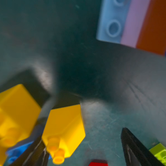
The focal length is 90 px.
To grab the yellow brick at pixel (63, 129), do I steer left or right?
Left!
